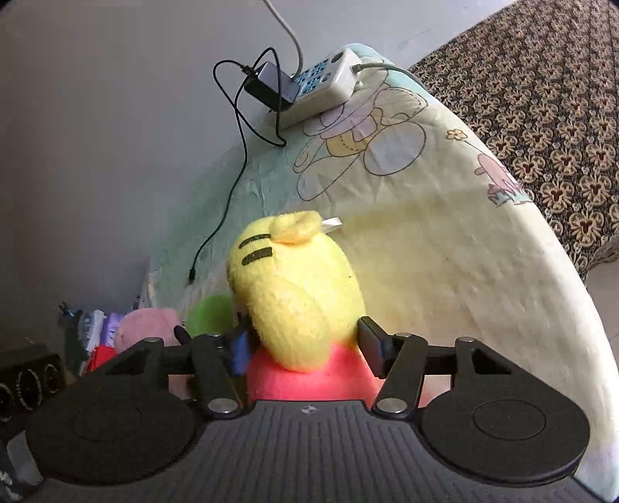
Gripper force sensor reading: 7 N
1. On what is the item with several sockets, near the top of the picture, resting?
It is resting on the pale cloth printed with cartoon figures.
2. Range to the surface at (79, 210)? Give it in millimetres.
594 mm
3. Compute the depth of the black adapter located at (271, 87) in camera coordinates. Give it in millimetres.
334 mm
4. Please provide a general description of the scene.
A dark gripper extends from the bottom of the view towards a soft toy on a surface covered with a pale, cartoon-printed cloth. Electrical items and cables lie at the far end of the cloth beside a plain wall, and various small items are gathered at the left. A dark patterned covering is visible at the upper right.
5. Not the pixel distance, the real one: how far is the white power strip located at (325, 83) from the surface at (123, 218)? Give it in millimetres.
628 mm
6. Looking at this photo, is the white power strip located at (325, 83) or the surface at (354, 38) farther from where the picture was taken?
the surface at (354, 38)
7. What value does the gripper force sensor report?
7 N
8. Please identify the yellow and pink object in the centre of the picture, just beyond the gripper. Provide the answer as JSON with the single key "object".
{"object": "plush toy"}
